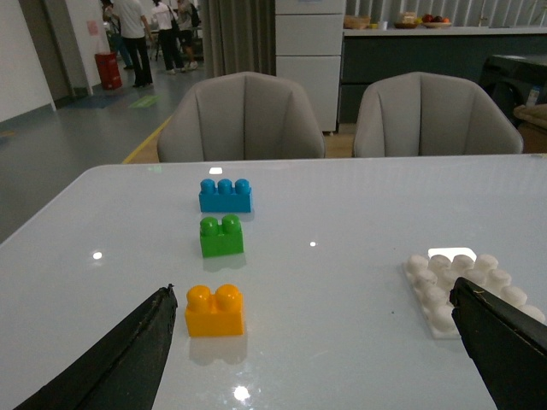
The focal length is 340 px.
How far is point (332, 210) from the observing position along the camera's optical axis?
656 mm

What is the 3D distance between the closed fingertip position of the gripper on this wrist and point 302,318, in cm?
34.1

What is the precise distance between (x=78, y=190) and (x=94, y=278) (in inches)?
13.74

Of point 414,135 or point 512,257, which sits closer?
point 512,257

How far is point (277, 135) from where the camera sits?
99.2cm

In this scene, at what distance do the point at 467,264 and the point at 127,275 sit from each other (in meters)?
0.482

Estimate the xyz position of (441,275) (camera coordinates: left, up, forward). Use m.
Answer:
(-0.222, -0.087, 0.448)

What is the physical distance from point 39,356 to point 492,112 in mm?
1139

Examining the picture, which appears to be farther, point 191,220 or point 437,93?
point 437,93

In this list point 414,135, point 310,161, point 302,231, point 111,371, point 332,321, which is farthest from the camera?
point 414,135

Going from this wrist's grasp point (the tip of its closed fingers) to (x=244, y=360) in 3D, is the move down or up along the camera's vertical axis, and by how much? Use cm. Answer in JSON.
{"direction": "down", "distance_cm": 14.4}

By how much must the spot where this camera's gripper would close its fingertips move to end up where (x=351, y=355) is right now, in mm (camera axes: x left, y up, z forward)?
(-78, -140, 274)

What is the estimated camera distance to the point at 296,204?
0.678m

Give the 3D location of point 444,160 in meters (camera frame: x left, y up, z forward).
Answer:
(-0.440, 0.128, 0.876)

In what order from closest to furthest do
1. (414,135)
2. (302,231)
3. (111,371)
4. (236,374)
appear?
(111,371), (236,374), (302,231), (414,135)

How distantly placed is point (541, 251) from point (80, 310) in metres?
0.677

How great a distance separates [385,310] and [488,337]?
14.54 inches

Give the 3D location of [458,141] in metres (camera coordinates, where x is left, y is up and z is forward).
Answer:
(-0.539, 0.199, 0.987)

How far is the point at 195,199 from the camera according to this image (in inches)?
27.69

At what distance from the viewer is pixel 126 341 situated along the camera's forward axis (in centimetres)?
7.5

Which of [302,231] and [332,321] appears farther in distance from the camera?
[302,231]

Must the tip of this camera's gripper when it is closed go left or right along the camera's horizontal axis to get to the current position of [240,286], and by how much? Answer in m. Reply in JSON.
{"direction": "left", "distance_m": 0.055}

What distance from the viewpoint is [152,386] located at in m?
0.085

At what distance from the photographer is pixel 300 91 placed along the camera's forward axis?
99.0cm

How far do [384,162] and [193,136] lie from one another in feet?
1.783

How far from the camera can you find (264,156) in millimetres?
1024

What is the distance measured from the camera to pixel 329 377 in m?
0.354
